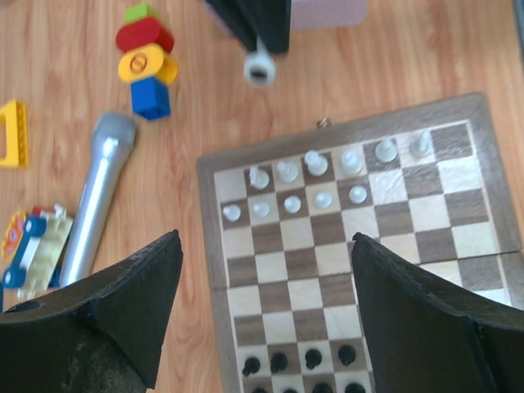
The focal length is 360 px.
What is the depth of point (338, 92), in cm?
37.8
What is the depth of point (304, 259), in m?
0.344
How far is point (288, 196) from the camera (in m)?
0.355
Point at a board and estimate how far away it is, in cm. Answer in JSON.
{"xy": [435, 212], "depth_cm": 31.5}
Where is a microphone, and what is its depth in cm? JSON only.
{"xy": [115, 127], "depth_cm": 40.5}
